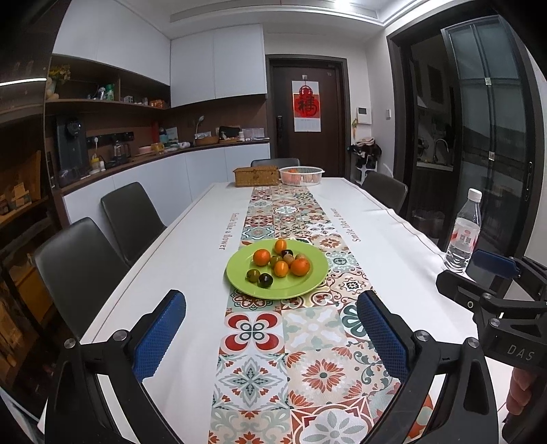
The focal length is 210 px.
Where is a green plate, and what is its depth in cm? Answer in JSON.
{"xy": [307, 283], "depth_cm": 39.6}
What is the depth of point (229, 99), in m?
1.856
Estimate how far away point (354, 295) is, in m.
0.373
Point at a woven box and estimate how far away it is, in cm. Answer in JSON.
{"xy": [256, 175], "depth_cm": 117.5}
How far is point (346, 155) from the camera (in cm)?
233.3
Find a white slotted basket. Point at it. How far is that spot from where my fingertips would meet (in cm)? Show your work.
Where the fingertips would meet: pixel (270, 286), depth ~ 13.1 cm
White slotted basket: pixel (301, 176), depth ~ 111.8 cm
Ahead = object depth - fingertip depth = 111.8 - 13.1 = 98.7 cm
Right of the fingertips ~ 16.6 cm
Down from the fingertips ~ -34.2 cm
Straight-line distance = sqrt(ahead**2 + right**2 + down**2) = sqrt(98.7**2 + 16.6**2 + (-34.2)**2) = 105.8 cm
